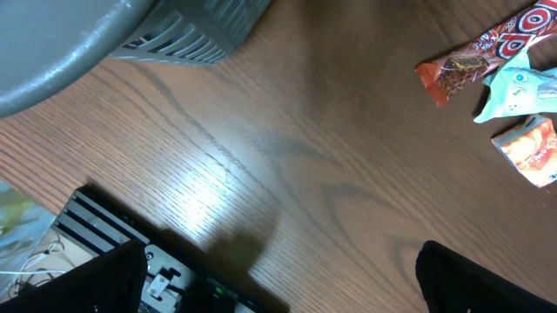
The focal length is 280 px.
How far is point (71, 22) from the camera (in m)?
0.076
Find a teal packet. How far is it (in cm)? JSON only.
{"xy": [523, 96], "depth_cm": 28.3}
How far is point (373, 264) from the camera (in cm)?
35.7
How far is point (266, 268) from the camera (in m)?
0.360
